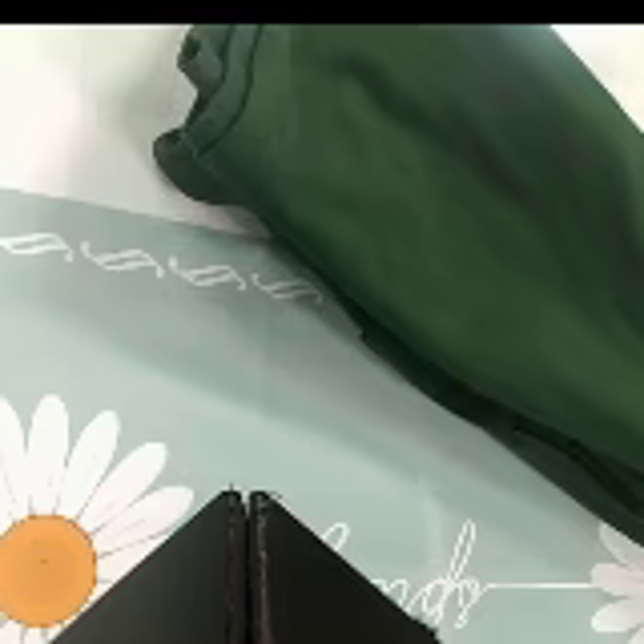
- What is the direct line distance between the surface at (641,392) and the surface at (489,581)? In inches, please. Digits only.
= 4.1
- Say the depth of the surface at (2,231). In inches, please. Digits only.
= 13.1
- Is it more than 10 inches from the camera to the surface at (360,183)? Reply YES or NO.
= YES
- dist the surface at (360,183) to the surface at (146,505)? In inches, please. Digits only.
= 5.6
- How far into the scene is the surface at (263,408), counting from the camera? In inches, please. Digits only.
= 14.8
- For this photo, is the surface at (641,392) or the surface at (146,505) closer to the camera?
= surface at (146,505)
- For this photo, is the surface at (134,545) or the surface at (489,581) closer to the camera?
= surface at (134,545)
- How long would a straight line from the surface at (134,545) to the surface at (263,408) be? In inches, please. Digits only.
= 2.9
